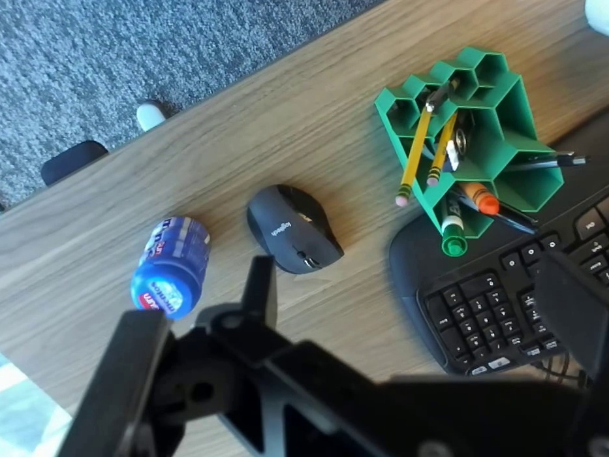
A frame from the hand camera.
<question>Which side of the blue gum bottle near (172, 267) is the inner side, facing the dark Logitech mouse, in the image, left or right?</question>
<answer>right</answer>
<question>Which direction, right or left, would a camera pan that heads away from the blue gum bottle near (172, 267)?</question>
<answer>right</answer>
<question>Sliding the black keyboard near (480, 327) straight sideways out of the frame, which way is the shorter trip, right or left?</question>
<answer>right</answer>
